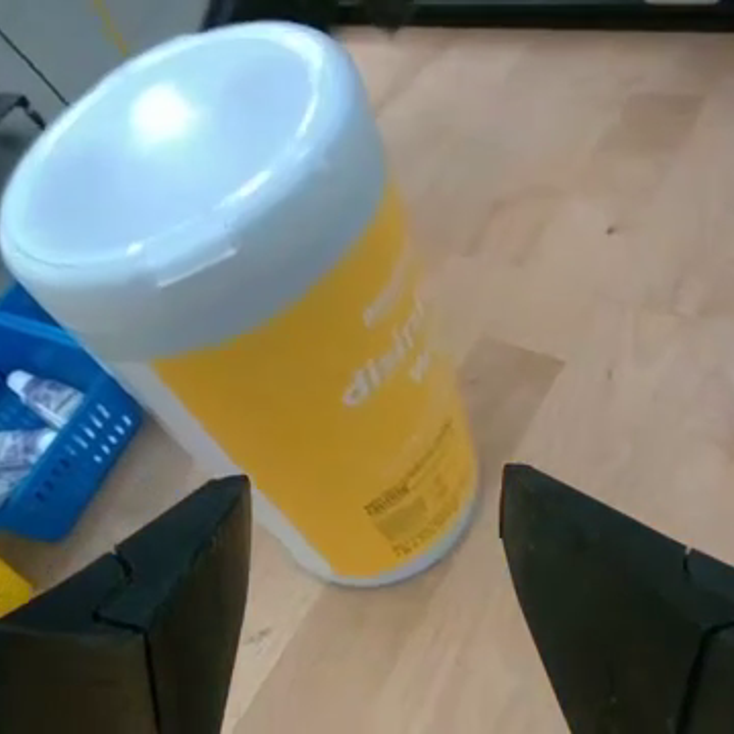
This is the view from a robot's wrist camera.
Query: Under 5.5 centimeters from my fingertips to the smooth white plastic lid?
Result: no
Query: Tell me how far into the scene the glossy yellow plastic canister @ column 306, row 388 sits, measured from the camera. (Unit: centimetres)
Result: 18.5 centimeters
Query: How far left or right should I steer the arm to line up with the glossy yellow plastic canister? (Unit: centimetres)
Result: left 1.2 centimeters
